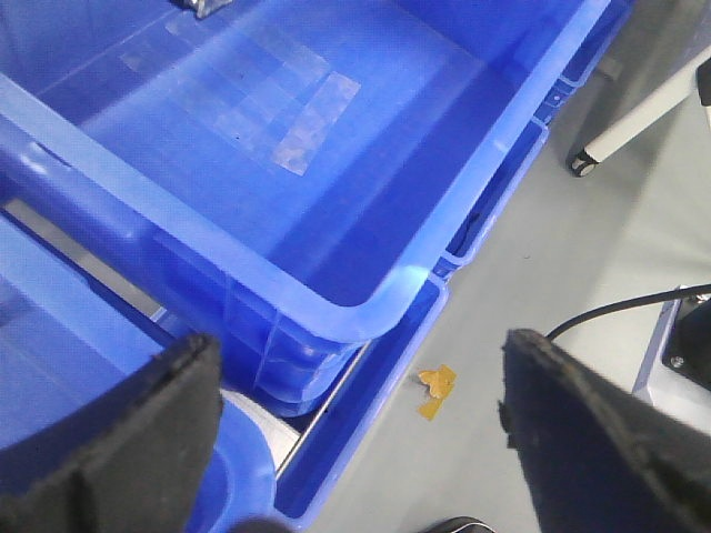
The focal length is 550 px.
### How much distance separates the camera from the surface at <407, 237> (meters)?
0.459

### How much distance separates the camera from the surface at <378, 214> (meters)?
0.466

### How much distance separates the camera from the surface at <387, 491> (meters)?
1.036

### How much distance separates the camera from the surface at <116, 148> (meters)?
0.441

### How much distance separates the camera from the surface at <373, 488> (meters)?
1.035

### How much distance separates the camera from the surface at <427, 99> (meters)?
0.551

